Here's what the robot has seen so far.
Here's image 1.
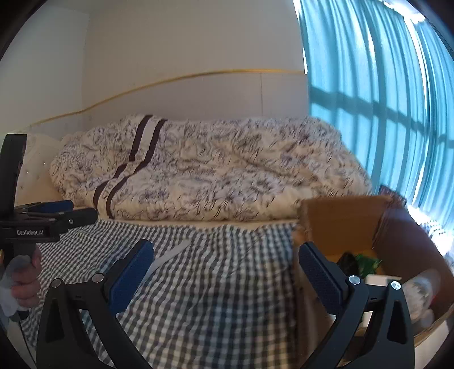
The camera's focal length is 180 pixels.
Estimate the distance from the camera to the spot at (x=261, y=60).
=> Around 93.7cm.
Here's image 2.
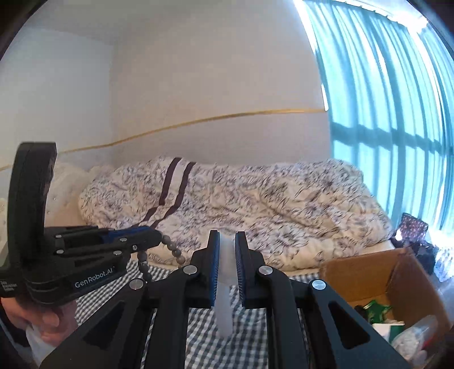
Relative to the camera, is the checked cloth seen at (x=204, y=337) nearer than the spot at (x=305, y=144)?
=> Yep.
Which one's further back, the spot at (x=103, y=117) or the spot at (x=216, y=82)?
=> The spot at (x=103, y=117).
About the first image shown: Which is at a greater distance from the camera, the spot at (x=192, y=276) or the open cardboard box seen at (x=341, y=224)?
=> The spot at (x=192, y=276).
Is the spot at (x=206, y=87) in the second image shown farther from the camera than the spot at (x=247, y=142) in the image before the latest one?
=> Yep.
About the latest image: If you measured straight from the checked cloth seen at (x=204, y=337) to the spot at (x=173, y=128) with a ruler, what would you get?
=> Around 138.6cm.
